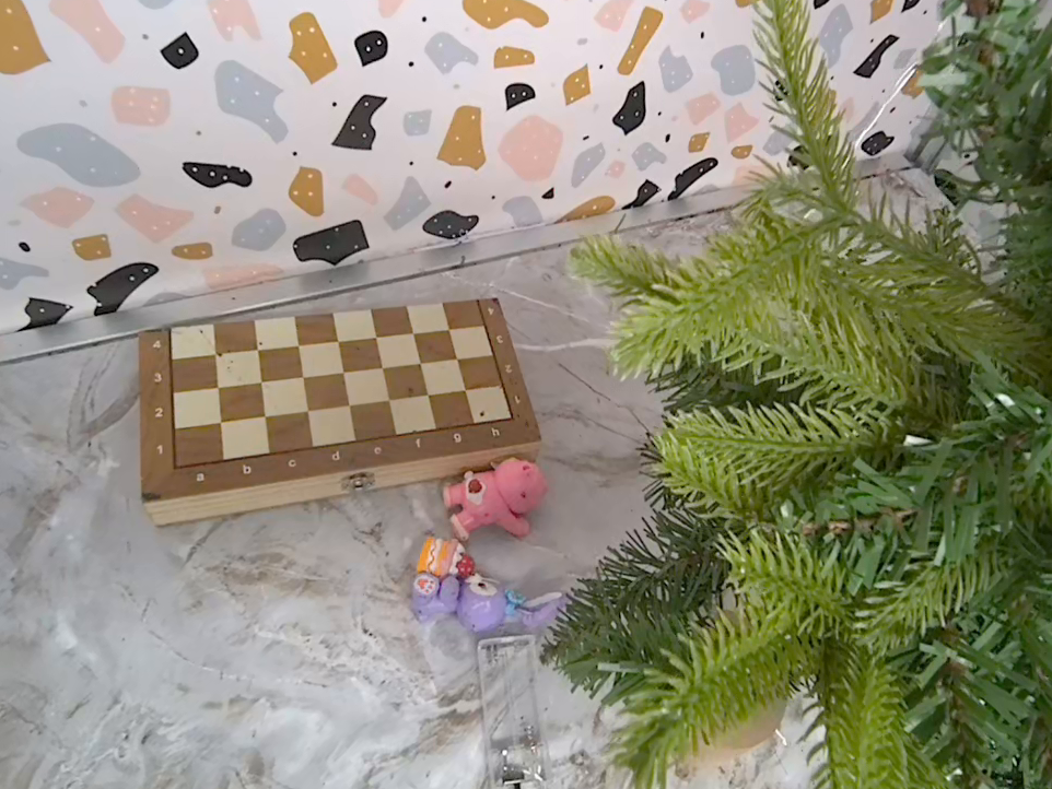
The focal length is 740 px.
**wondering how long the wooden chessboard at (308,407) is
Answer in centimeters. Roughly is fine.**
approx. 24 centimeters

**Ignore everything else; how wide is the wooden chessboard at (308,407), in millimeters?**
approx. 121 millimeters

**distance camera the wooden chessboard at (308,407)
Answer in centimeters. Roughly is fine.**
approx. 46 centimeters

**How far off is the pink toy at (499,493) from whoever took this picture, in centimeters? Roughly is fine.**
approx. 47 centimeters

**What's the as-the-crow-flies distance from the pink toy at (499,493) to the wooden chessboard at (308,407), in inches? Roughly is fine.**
approx. 5 inches

